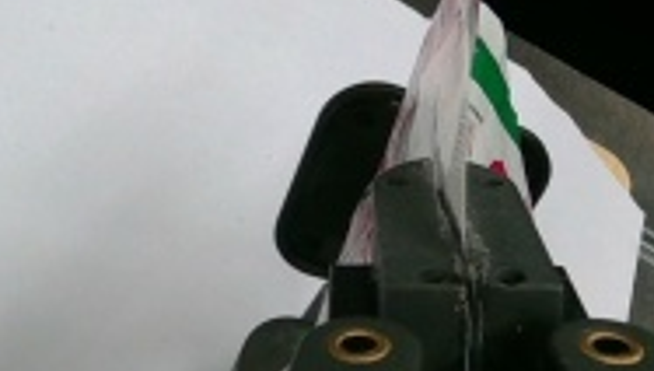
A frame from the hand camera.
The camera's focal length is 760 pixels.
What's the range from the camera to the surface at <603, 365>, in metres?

approximately 0.068 m

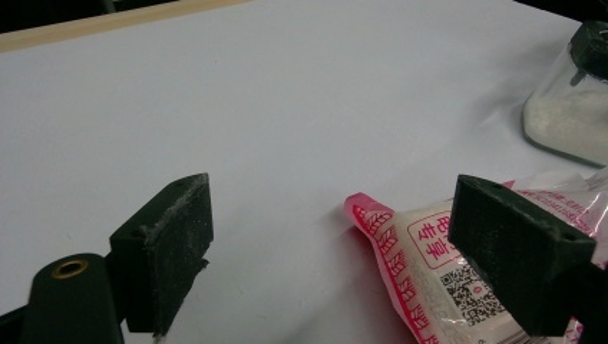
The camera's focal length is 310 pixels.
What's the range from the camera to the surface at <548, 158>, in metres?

approximately 0.254 m

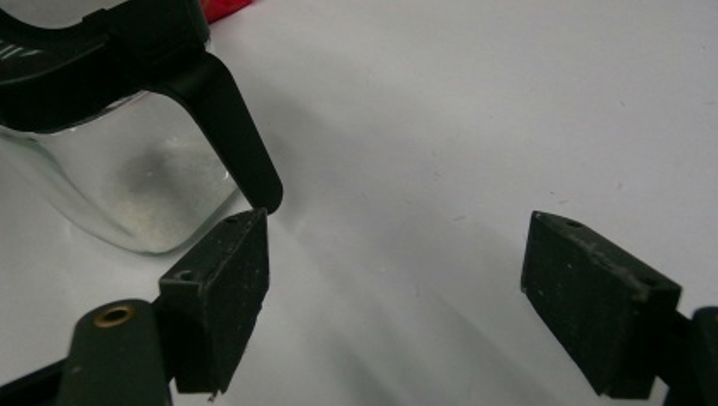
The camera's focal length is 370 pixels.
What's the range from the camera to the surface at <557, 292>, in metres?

approximately 0.081 m

